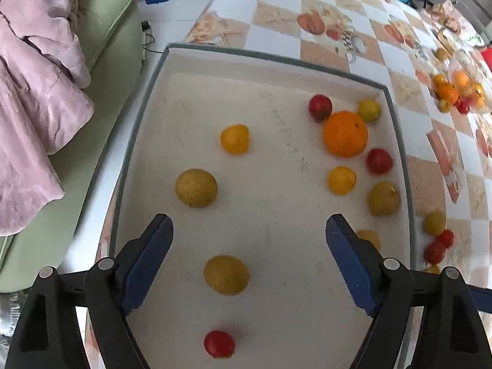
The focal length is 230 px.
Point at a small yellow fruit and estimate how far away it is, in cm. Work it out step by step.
Location: (341, 178)
Edge pixels: (342, 166), (342, 195)
Size in pixels = 195 - 166 = 29 px
Real size ~ 2.2 cm
Distance = focal length * real size / size in pixels = 230 * 2.2 / 29 = 17.4 cm
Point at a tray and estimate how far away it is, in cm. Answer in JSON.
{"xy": [296, 325], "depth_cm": 12.9}
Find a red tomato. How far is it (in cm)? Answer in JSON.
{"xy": [219, 344], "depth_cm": 10.6}
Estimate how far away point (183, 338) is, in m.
0.116
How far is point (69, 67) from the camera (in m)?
0.285
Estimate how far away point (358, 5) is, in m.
0.328
